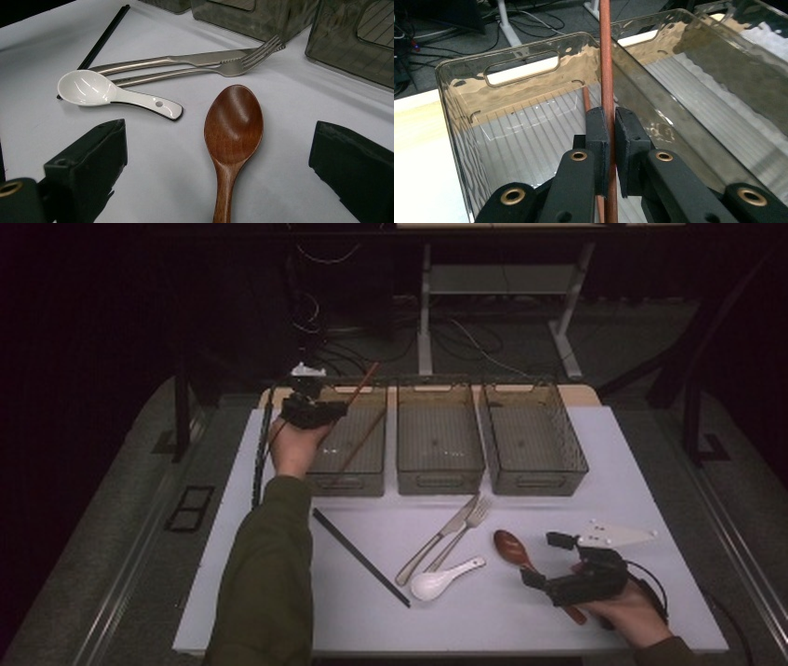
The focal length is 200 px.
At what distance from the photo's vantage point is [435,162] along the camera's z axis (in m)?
0.202

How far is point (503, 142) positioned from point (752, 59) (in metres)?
0.321

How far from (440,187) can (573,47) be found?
0.197 metres

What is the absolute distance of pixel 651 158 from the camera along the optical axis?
6.9 centimetres

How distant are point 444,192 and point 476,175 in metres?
0.063

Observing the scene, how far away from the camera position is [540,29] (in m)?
1.486

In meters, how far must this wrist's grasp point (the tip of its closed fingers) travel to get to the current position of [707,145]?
0.109

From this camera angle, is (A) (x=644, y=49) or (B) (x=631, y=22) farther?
(A) (x=644, y=49)

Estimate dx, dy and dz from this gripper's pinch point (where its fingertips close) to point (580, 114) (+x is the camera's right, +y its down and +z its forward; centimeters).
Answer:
(-2.3, -0.3, 13.7)

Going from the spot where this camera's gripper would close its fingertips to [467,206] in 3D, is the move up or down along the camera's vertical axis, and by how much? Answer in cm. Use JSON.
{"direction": "down", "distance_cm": 4.6}

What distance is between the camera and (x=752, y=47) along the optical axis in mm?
264

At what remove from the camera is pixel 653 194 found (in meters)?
0.068

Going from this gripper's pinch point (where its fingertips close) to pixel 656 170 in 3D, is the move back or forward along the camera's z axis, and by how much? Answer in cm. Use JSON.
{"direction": "back", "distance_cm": 5.0}

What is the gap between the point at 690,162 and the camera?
16.3cm

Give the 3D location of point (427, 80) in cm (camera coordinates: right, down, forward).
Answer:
(-88.7, -16.4, 108.7)

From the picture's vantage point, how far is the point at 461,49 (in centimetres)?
126.0

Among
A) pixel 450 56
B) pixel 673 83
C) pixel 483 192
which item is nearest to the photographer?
pixel 483 192

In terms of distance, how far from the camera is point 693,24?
309mm

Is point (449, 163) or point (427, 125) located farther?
point (427, 125)

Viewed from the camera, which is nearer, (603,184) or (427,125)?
(603,184)

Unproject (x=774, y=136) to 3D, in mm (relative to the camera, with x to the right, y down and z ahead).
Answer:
(246, 34, 268)

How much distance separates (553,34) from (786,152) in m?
1.456

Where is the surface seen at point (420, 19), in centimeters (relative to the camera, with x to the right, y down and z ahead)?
(-105.1, -56.4, 123.4)

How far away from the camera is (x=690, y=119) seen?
17.7cm

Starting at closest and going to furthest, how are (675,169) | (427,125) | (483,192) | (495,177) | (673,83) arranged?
(675,169)
(483,192)
(495,177)
(427,125)
(673,83)

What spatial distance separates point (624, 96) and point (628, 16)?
1773 millimetres

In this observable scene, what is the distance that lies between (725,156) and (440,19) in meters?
1.546
